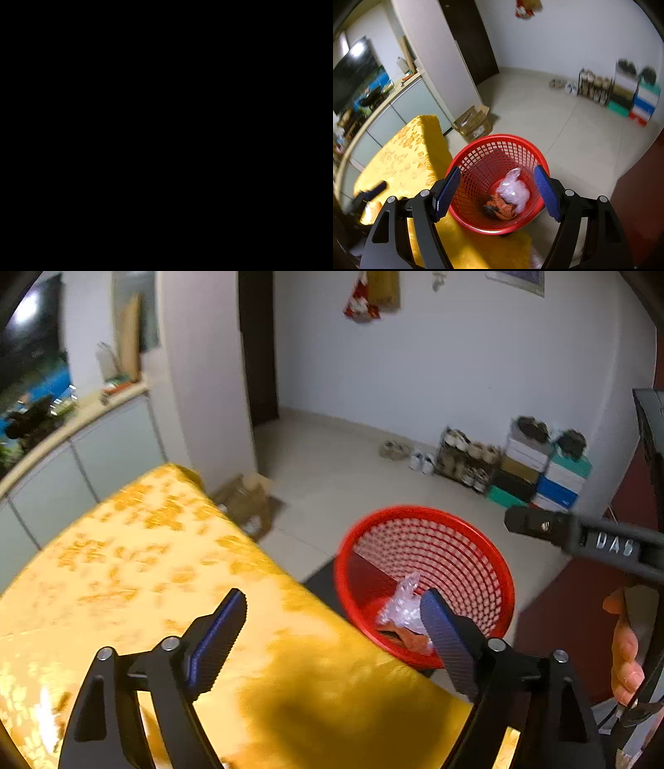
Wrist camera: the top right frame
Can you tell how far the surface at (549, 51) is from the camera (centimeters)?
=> Estimated at 132.1cm.
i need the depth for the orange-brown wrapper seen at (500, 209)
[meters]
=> Estimated at 0.277m.
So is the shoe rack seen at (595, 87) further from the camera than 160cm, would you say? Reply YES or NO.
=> NO
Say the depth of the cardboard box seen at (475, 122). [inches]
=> Estimated at 42.4in.
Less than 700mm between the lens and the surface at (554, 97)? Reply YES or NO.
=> NO
